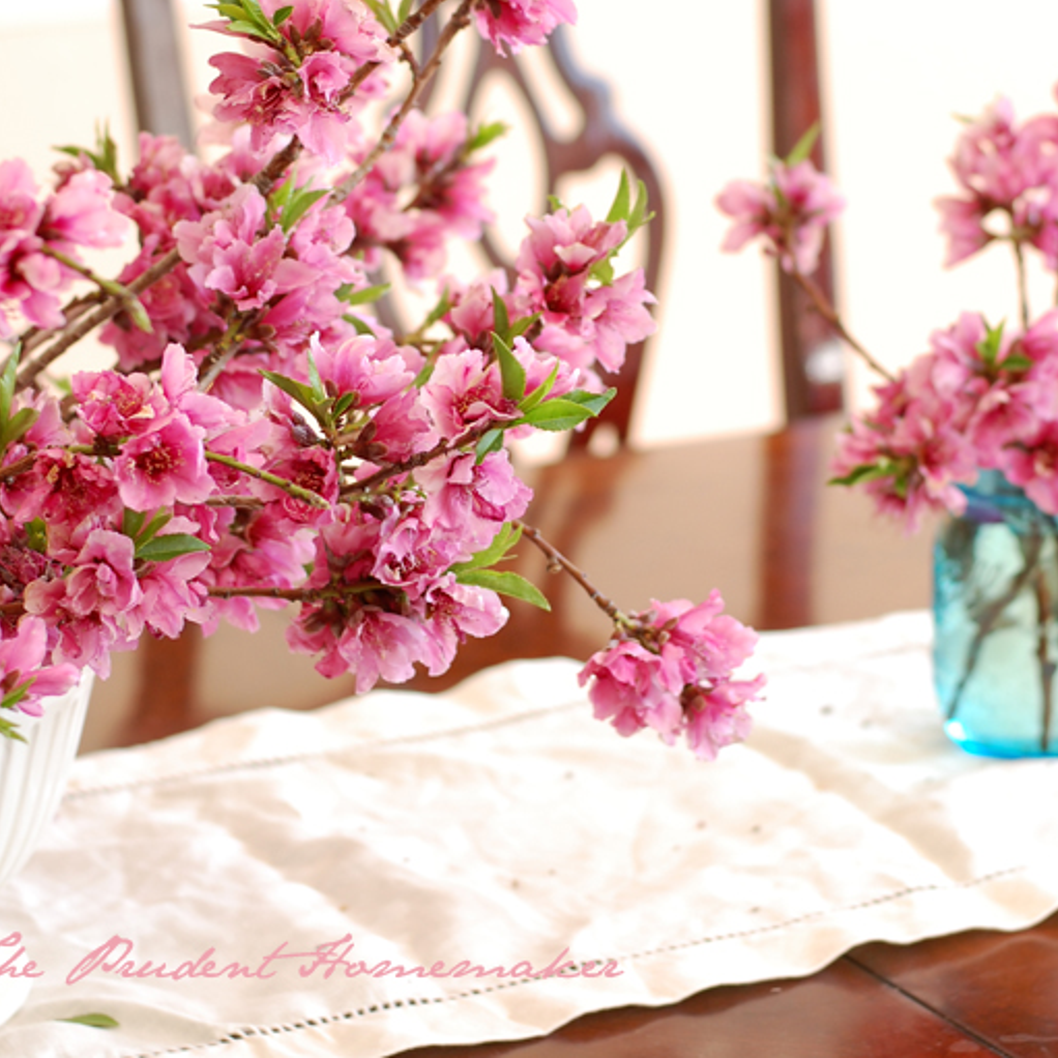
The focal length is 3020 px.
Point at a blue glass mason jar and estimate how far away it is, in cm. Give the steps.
Position in the image: (1027, 622)
Opposite edges: (1021, 489), (1025, 754)
Size in pixels = √((1025 - 1021)² + (754 - 489)²) = 265 px
True size ≈ 11.3 cm
Depth = focal length · true size / size in pixels = 3020 · 11.3 / 265 = 128.8 cm
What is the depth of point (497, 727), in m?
1.37
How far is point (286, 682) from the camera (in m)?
1.44
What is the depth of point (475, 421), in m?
0.94
